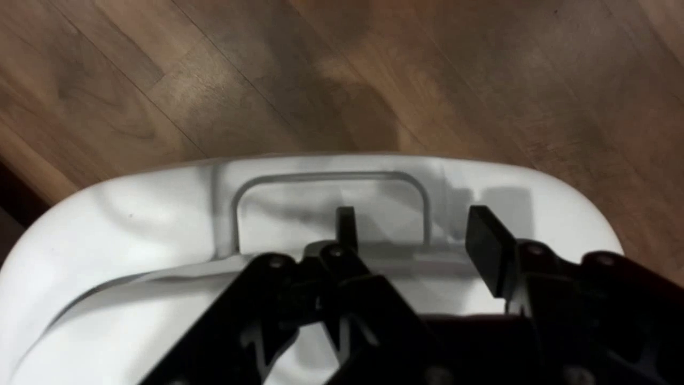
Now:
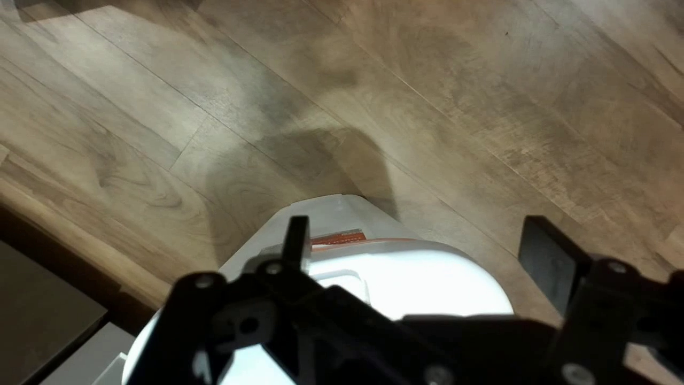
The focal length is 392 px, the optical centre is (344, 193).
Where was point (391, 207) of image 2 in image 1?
hidden
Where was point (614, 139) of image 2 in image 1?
[646, 152]
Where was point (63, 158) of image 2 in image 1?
[18, 54]
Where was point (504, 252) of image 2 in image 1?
hidden
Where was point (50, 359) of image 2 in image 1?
out of view
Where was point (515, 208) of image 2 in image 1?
hidden
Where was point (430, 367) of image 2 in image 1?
on the gripper
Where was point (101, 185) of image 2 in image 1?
[60, 96]
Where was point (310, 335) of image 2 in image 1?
on the gripper
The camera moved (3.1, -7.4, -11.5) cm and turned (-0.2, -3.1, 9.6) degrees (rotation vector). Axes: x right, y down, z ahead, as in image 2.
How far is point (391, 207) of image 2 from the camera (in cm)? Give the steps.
Same point in image 1: hidden, so can't triangulate
Depth by eye ≈ 88.1 cm
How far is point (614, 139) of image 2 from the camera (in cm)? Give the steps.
Same point in image 1: (646, 152)
Lens distortion: small
Corrected for the turn = (646, 152) rotated by (0.2, 3.1, -9.6) degrees = (669, 95)
Shift in x = 669 − 614 = 55 px
Pixels from centre = 669 − 344 = 325 px
Depth = (focal length × move right − pixels from centre × move ahead) / shift = (392 × 3.1 − 325 × (-11.5)) / 55 = (1215.2 − (-3737.5)) / 55 = 4952.7 / 55 = 90.0 cm
